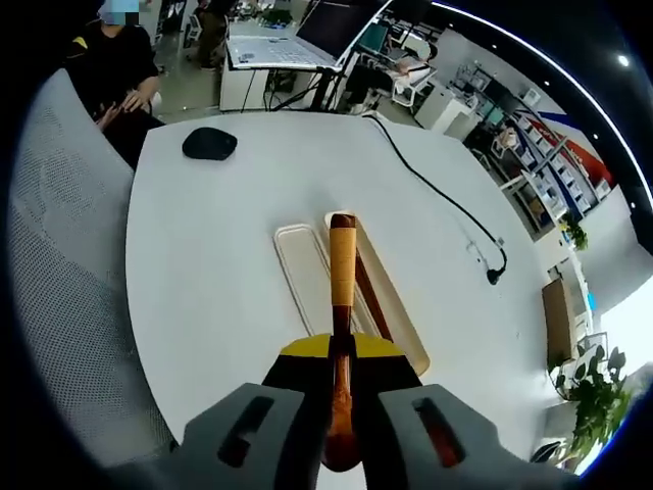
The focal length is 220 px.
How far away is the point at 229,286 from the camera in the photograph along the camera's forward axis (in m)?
0.21

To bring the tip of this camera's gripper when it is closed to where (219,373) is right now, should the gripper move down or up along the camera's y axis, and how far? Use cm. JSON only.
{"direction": "down", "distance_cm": 8.0}

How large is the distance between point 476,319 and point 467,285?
0.225 feet

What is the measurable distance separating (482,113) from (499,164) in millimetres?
1432

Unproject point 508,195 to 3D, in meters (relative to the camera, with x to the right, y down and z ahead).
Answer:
(3.254, -0.827, 3.137)

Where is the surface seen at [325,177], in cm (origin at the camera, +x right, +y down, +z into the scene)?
(-2.1, -10.5, 35.9)

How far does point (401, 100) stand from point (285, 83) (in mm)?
1327

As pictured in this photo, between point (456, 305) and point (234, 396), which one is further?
point (456, 305)

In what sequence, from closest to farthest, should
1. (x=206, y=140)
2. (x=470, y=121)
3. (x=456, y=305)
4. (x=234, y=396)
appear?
(x=234, y=396), (x=206, y=140), (x=456, y=305), (x=470, y=121)

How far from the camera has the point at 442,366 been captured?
0.25 metres

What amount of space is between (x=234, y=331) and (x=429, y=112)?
3.70 metres

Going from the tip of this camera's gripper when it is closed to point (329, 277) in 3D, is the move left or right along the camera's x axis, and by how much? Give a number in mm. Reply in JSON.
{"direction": "left", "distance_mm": 22}

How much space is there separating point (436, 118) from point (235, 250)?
3.54 metres

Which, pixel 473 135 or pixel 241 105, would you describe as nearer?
pixel 241 105

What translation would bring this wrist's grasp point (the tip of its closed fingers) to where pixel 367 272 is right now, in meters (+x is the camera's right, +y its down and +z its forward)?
(0.027, -0.012, 0.149)

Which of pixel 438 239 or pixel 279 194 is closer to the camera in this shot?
pixel 279 194

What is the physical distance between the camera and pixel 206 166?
0.930 ft

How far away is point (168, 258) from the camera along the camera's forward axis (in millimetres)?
198

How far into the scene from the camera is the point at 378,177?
414 mm

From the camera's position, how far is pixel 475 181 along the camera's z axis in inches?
25.82

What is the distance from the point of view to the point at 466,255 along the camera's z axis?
396 mm

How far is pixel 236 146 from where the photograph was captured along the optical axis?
305 millimetres

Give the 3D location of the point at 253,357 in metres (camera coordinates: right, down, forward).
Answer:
(-0.087, 0.122, 0.185)

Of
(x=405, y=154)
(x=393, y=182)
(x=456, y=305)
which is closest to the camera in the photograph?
(x=456, y=305)

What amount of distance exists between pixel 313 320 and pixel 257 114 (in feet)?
1.41

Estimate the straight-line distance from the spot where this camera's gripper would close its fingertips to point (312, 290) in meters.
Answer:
0.13

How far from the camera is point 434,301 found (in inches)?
12.01
